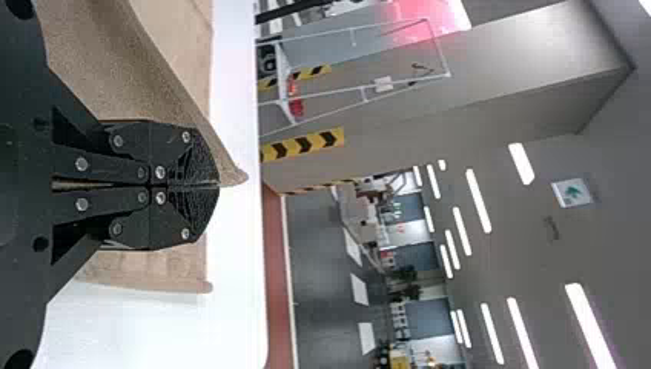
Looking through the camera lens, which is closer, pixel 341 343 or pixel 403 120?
pixel 403 120

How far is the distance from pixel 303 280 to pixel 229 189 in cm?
313.5

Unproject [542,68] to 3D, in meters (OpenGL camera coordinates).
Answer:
(1.432, 0.774, -2.230)

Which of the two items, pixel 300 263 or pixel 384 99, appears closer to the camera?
pixel 384 99

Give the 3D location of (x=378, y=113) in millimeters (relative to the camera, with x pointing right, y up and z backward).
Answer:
(346, 506, -2409)

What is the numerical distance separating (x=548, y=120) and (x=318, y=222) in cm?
308.9

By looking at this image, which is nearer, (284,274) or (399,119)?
(399,119)

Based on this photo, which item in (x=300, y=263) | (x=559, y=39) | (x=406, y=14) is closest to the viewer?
(x=559, y=39)

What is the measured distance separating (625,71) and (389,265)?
13619 mm

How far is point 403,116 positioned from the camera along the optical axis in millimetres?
2354

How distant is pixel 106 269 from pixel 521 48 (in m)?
2.752

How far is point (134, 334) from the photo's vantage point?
0.888ft

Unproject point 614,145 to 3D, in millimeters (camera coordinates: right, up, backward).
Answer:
(2070, 275, -2404)

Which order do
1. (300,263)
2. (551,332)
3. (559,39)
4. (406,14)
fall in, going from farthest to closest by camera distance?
(551,332) → (300,263) → (406,14) → (559,39)

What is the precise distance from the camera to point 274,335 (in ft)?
8.149

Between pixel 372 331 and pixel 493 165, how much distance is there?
5.030 metres

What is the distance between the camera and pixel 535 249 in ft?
13.955

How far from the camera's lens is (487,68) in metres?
2.325

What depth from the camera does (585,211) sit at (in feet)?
9.670

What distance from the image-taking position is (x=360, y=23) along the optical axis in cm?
279.9

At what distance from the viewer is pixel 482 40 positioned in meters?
2.417

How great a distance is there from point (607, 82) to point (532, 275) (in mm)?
3143

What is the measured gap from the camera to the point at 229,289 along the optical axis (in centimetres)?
42.9
